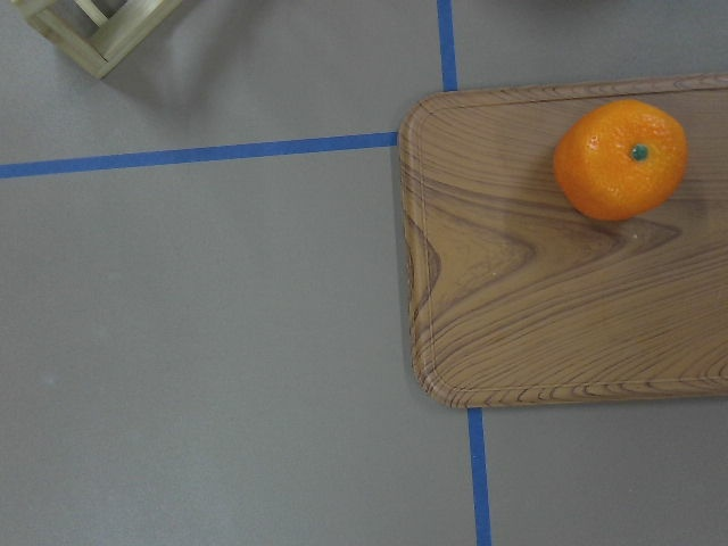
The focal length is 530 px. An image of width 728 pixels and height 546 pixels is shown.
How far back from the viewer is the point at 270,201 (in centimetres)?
37.7

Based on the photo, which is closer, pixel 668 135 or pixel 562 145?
pixel 668 135

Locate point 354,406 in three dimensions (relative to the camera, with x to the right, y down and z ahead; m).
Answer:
(-0.007, 0.091, 0.368)

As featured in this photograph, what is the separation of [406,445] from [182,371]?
0.17m

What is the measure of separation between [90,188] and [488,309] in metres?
0.30

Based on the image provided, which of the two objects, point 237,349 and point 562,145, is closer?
point 562,145

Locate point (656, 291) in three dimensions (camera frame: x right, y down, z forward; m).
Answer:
(0.192, 0.010, 0.348)

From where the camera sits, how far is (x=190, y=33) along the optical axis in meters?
0.39

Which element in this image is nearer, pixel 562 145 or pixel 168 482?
pixel 562 145

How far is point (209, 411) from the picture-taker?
37.4 cm

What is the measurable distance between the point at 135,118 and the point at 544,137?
28.9 cm

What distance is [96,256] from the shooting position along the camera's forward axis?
1.254ft

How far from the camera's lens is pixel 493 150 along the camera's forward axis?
1.173 feet

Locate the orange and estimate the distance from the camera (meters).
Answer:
(620, 157), 0.302 meters

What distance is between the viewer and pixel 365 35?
14.89 inches

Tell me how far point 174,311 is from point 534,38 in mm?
319

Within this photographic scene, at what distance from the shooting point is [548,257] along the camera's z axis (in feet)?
1.16

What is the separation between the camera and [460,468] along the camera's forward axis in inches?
14.28
